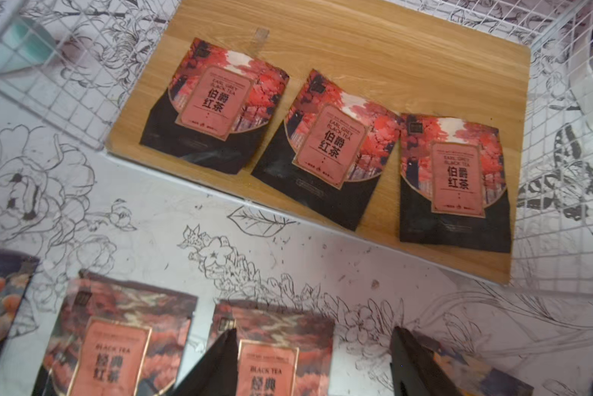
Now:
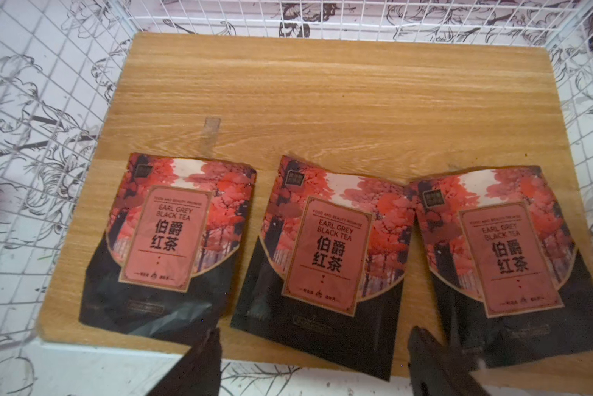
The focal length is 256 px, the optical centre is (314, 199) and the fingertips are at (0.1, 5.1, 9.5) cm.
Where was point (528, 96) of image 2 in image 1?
[505, 79]
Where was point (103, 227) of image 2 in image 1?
[166, 85]
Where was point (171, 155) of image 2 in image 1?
[226, 47]
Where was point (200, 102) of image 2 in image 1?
[256, 14]
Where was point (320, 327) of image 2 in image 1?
[315, 191]
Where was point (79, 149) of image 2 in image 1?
[148, 27]
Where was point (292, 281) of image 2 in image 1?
[301, 156]
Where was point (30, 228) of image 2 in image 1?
[103, 76]
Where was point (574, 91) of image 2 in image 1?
[544, 89]
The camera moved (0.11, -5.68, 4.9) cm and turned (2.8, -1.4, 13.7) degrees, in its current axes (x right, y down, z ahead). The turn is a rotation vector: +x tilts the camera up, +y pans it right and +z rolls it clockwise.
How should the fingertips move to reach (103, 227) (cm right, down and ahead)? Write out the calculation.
In image 1: (166, 85)
Lens distortion: small, but non-square pixels can throw off triangulation
Depth by eye ≈ 14.4 cm
Right of the camera = (x - centre x) * depth / focal length = (103 - 314) * 14.4 / 256 = -11.9 cm
Down from the camera = (y - centre y) * depth / focal length = (227 - 199) * 14.4 / 256 = 1.6 cm
From the fingertips = (right, down, depth) - fingertips = (-11.9, 1.6, 14.4) - (0.1, 5.1, 9.5) = (-12.0, -3.5, 4.9) cm
Between the fingers? no
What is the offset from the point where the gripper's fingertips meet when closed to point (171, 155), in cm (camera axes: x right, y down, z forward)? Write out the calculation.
In image 1: (226, 47)
Lens distortion: small, but non-square pixels can throw off triangulation
Depth by eye ≈ 15.7 cm
Right of the camera ≈ -8.8 cm
Down from the camera ≈ -2.5 cm
From the fingertips = (right, down, depth) - fingertips = (-8.8, -2.5, 15.7) - (0.1, 5.1, 9.5) = (-8.9, -7.6, 6.2) cm
Between the fingers? no
